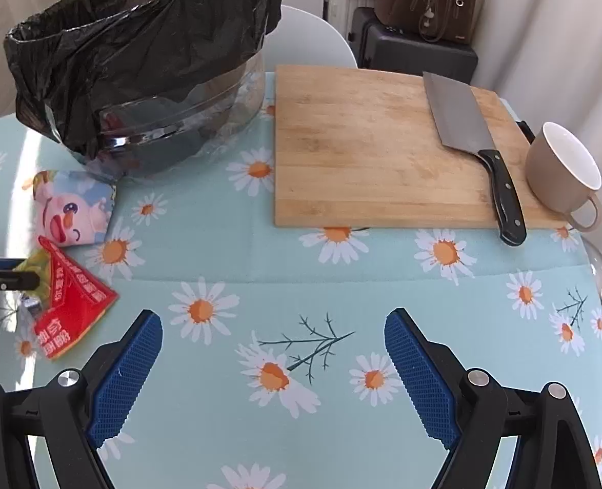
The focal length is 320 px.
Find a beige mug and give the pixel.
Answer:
(563,170)

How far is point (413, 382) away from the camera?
89mm

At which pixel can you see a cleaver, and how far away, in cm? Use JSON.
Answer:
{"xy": [469, 140], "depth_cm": 31.9}

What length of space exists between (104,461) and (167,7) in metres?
0.323

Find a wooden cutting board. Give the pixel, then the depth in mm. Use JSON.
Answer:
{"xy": [382, 149], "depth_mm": 308}

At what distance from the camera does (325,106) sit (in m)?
0.336

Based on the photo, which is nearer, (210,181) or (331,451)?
(331,451)

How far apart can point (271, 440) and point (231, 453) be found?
0.031 meters

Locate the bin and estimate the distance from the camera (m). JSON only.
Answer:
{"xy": [147, 58], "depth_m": 0.157}

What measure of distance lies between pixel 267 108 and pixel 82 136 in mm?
224

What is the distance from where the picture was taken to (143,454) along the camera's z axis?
0.174 metres

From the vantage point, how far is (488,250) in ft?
0.910

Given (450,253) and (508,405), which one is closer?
(508,405)

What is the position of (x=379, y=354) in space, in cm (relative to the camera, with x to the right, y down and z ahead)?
(6.1, 8.4, 22.7)

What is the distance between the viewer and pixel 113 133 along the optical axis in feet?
0.650

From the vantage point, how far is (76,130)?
0.585 ft

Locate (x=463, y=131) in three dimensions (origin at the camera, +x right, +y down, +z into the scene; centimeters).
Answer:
(19.8, -13.1, 32.6)

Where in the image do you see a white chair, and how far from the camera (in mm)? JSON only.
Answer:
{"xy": [312, 37], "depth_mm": 407}

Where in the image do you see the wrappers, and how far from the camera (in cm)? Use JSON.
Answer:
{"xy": [70, 298], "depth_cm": 21.7}

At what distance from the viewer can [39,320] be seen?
20.4 centimetres

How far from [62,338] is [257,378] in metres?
0.168

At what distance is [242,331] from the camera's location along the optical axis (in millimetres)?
230
